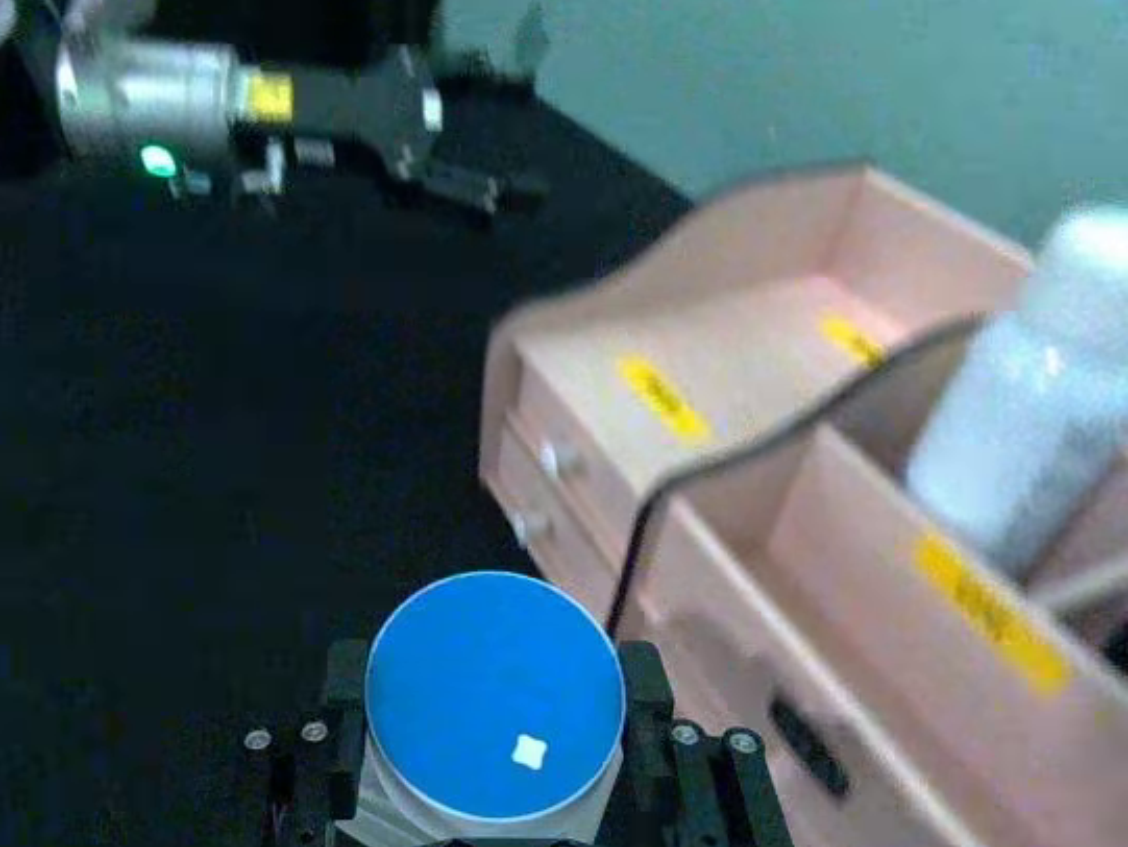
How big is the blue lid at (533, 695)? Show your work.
Physical size ≈ 4.7 cm
Endpoints: (368, 695), (624, 695)
Size in pixels = 624 - 368 = 256 px
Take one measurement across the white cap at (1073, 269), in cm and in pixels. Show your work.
Physical size ≈ 3.4 cm
Endpoints: (1073, 211), (1073, 343)
Size in pixels = 343 - 211 = 132 px
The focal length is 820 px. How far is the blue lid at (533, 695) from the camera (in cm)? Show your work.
Depth = focal length × physical size / size in pixels = 820 × 4.7 / 256 = 15.1 cm
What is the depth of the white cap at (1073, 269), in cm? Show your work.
Depth = focal length × physical size / size in pixels = 820 × 3.4 / 132 = 21.1 cm
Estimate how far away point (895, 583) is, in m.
0.26
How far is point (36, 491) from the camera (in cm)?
38.0
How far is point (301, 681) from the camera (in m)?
0.31
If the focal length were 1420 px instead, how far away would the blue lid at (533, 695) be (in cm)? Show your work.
Depth = focal length × physical size / size in pixels = 1420 × 4.7 / 256 = 26.1 cm
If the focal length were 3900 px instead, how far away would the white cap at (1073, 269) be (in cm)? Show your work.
Depth = focal length × physical size / size in pixels = 3900 × 3.4 / 132 = 100.5 cm
